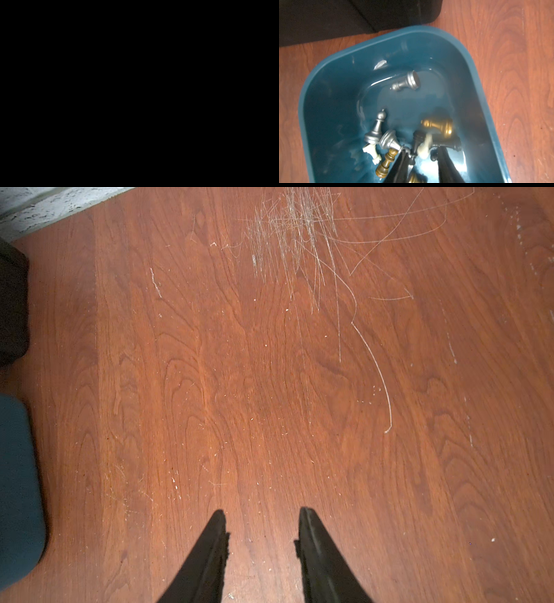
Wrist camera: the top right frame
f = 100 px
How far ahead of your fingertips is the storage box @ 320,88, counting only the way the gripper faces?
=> About 3 centimeters.
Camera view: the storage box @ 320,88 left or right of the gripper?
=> Confirmed: left.
